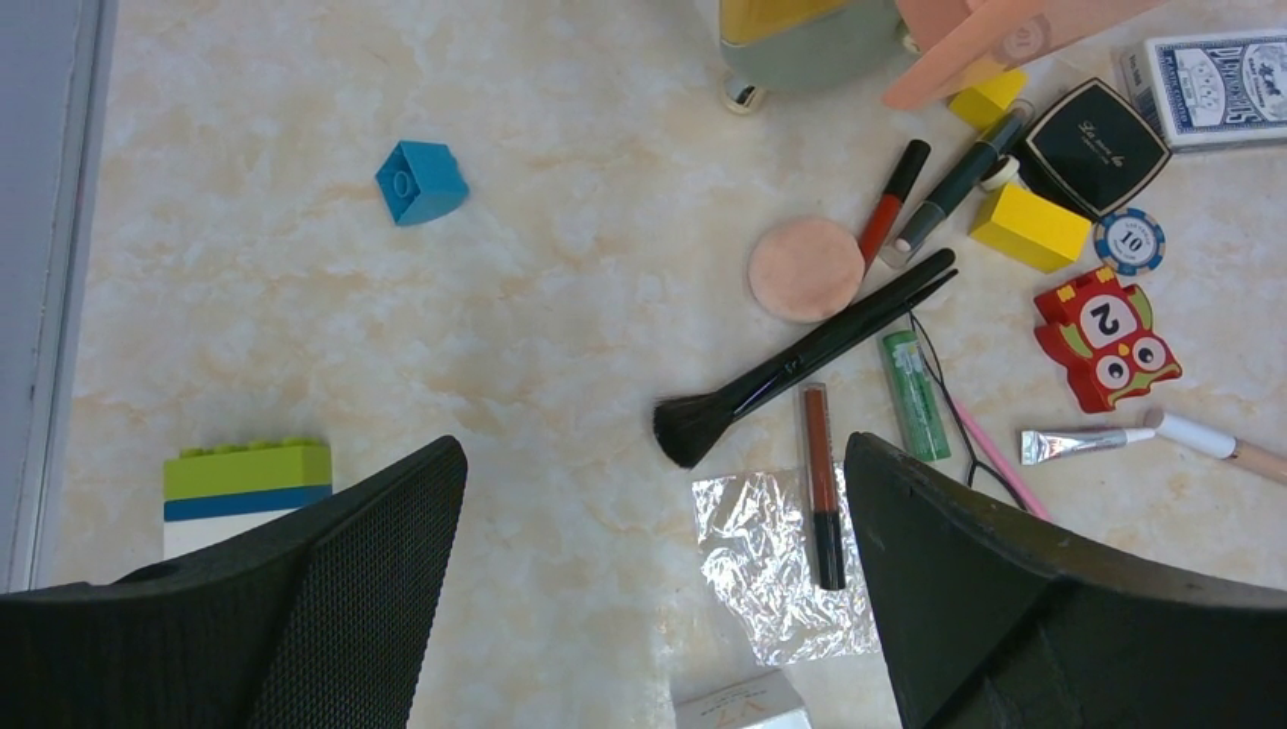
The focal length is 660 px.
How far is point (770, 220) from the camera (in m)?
0.364
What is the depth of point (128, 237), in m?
0.350
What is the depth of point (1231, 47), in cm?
36.9
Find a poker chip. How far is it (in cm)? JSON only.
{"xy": [1128, 231], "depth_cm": 36.7}
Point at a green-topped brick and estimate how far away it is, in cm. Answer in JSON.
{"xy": [257, 467], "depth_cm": 30.3}
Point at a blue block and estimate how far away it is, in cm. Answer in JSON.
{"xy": [422, 183], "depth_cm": 32.8}
